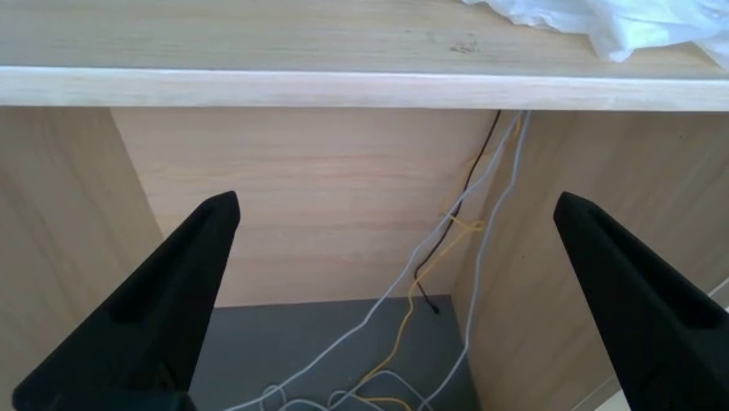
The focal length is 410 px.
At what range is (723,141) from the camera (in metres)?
0.396

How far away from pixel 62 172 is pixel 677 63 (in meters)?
0.653

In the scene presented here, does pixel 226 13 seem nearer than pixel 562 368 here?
Yes

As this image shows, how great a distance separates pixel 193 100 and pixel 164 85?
13 millimetres

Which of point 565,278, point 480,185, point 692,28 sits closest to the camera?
point 692,28

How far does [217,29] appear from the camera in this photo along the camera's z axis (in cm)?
20.0

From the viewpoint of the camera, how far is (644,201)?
19.25 inches

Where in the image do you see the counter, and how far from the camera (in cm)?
[219, 37], 19.6 cm

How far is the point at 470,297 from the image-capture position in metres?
1.007

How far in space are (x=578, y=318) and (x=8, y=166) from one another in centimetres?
76.3

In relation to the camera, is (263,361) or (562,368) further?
(263,361)

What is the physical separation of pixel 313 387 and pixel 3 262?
703 millimetres

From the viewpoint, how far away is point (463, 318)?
1058 mm

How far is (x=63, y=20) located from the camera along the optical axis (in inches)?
7.50

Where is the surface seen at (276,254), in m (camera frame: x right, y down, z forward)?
(-0.207, 0.118, 0.963)

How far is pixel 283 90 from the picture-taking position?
0.628ft

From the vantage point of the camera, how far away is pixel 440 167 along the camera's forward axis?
0.825 m

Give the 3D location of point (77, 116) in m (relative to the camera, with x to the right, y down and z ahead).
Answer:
(-0.408, -0.126, 0.589)
